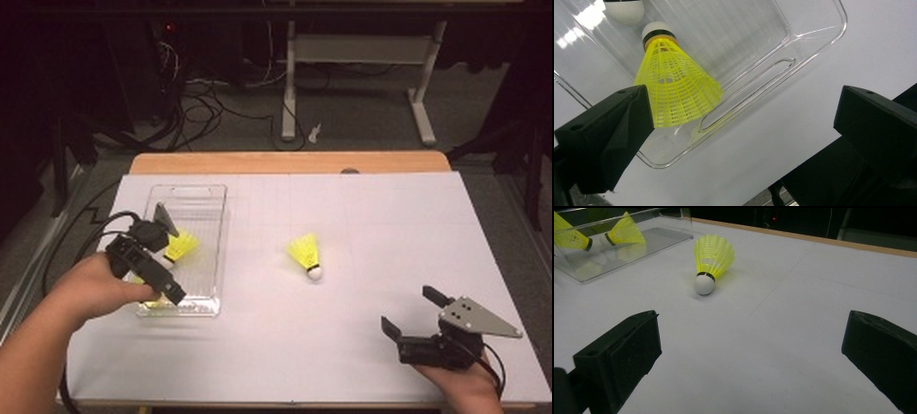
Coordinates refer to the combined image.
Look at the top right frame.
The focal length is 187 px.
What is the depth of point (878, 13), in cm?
19.5
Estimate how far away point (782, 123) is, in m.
0.21
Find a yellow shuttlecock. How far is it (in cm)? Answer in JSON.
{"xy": [673, 86], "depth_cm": 13.9}
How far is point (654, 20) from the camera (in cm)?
16.4
